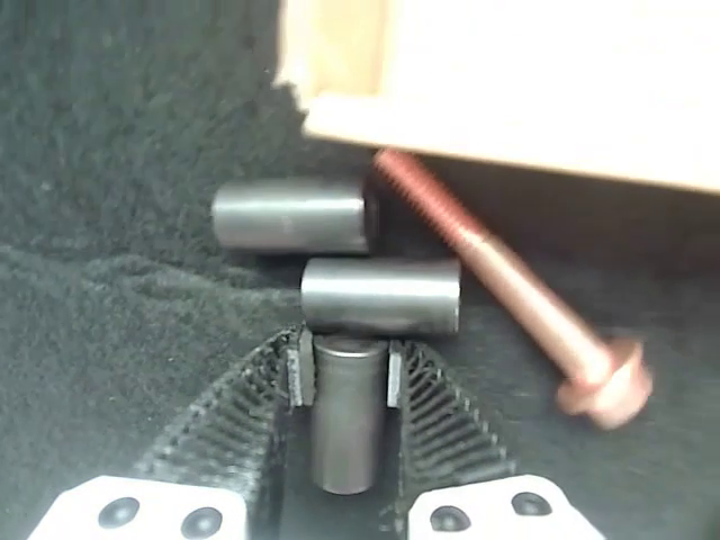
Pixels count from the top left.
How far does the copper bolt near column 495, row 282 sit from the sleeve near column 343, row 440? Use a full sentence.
As the crow flies, the sleeve near column 343, row 440 to the copper bolt near column 495, row 282 is 5.1 centimetres.

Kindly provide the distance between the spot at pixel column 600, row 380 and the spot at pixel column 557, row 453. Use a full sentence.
The direct distance between the spot at pixel column 600, row 380 and the spot at pixel column 557, row 453 works out to 3.0 centimetres.

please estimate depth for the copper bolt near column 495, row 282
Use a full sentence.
In this image, the depth of the copper bolt near column 495, row 282 is roughly 12.0 centimetres.

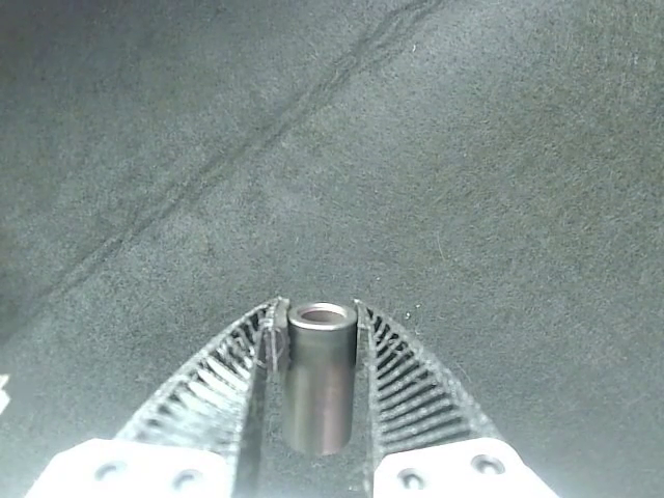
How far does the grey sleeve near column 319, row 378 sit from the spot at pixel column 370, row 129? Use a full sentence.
As the crow flies, the spot at pixel column 370, row 129 to the grey sleeve near column 319, row 378 is 12.8 centimetres.

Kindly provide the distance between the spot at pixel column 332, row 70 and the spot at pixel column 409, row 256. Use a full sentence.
The direct distance between the spot at pixel column 332, row 70 and the spot at pixel column 409, row 256 works out to 9.5 centimetres.

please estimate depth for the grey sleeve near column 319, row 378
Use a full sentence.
In this image, the depth of the grey sleeve near column 319, row 378 is roughly 12.1 centimetres.

